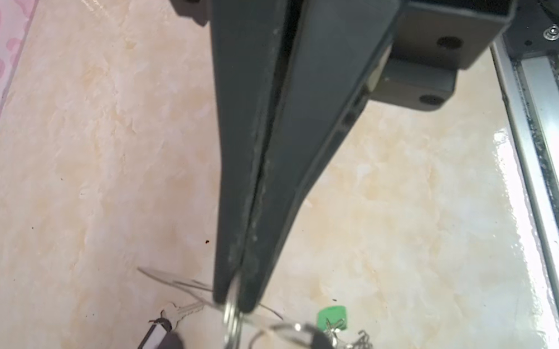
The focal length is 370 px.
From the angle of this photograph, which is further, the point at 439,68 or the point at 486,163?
the point at 486,163

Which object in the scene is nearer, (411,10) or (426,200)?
(411,10)

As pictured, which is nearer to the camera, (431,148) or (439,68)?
(439,68)

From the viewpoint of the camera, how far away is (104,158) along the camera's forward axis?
486 millimetres

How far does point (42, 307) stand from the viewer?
43.8cm

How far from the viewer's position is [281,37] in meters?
0.085

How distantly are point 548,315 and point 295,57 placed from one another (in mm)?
335

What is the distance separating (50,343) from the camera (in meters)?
0.420

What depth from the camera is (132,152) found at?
18.80 inches

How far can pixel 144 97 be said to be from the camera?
502 mm

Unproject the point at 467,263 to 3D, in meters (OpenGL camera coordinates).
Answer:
(0.157, -0.068, -0.344)

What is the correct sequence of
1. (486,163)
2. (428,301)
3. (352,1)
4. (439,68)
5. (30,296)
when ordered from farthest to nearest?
(30,296)
(486,163)
(428,301)
(439,68)
(352,1)

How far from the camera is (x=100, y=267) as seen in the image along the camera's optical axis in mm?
435

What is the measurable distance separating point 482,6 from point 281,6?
0.052m

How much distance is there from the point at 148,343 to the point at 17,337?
184 millimetres

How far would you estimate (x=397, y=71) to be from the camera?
0.125m

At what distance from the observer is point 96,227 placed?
0.454m

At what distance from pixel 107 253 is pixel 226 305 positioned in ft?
1.307

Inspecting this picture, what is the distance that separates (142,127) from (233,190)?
437 mm

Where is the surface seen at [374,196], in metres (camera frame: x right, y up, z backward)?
(0.090, -0.018, -0.381)

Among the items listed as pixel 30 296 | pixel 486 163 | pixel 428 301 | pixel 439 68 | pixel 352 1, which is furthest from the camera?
pixel 30 296

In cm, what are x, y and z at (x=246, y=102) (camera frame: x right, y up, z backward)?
(-0.8, 1.6, -8.6)

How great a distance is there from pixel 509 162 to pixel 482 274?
0.098 meters
